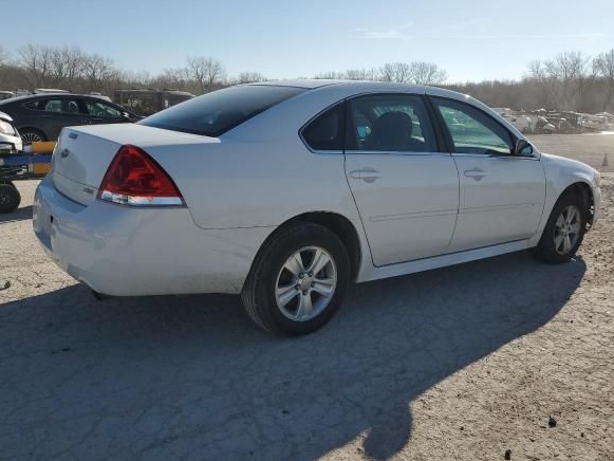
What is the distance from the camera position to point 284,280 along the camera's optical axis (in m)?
3.40

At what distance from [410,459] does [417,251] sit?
183 centimetres

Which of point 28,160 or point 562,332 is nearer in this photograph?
point 562,332

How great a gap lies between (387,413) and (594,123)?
6009 cm

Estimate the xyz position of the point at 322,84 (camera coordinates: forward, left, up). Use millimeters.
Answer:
(3801, -113, 1041)

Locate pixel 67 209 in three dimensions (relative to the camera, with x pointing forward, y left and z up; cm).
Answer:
(310, 139, 12)

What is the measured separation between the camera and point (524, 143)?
4630 millimetres

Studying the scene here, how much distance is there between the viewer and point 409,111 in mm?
4038

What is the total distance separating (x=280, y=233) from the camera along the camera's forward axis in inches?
128

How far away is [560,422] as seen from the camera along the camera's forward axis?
273 cm

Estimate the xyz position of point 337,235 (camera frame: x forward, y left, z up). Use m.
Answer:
(3.64, -0.21, -0.03)

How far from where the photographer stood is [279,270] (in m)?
3.28

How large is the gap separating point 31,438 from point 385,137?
2.76m

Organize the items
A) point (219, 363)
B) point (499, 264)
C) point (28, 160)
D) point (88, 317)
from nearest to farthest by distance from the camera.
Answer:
point (219, 363) < point (88, 317) < point (499, 264) < point (28, 160)

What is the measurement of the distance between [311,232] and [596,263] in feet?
11.4

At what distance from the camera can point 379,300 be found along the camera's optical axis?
14.0 feet

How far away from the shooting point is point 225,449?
2.42m

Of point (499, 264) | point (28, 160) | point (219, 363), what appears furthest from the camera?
point (28, 160)

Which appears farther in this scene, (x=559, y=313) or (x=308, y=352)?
(x=559, y=313)

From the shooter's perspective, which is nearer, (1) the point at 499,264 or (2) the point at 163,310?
(2) the point at 163,310

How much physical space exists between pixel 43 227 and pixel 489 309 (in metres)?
3.21

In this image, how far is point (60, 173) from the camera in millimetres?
3452

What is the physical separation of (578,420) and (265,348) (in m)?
1.77
